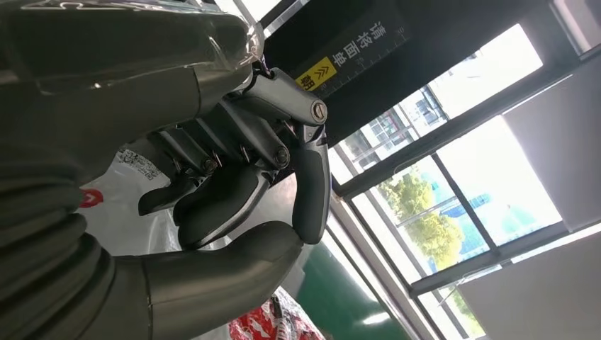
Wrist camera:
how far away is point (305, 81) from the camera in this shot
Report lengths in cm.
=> ~36.0 cm
